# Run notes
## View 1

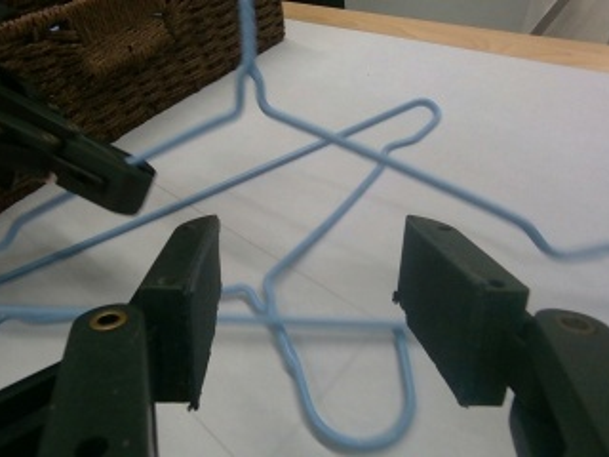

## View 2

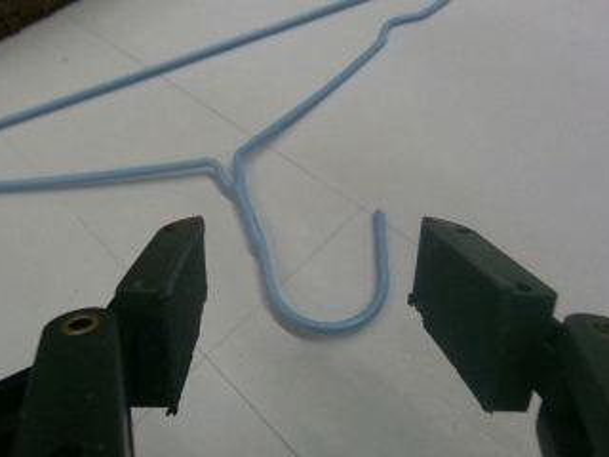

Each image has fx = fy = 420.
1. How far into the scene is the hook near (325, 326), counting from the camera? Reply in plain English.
The hook near (325, 326) has a depth from the camera of 15.6 cm.
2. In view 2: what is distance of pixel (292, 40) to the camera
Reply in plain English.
Pixel (292, 40) sits 26.2 cm from the camera.
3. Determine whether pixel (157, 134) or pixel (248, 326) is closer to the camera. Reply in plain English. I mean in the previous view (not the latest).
Checking pixel (157, 134) against pixel (248, 326), the one with less depth is pixel (248, 326).
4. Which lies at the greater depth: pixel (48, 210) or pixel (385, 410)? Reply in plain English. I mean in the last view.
Of pixel (48, 210) and pixel (385, 410), the one with the larger depth is pixel (48, 210).
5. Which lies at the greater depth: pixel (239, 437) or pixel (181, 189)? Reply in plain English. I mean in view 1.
Of pixel (239, 437) and pixel (181, 189), the camera is farther from pixel (181, 189).
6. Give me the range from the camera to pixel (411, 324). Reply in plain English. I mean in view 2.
Pixel (411, 324) sits 15.8 cm from the camera.
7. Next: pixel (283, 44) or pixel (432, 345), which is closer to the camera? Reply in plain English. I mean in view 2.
Of pixel (283, 44) and pixel (432, 345), the one in front from the camera's view is pixel (432, 345).
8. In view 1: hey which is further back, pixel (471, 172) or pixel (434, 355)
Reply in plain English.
Comparing how far pixel (471, 172) and pixel (434, 355) are from the camera, the farther is pixel (471, 172).
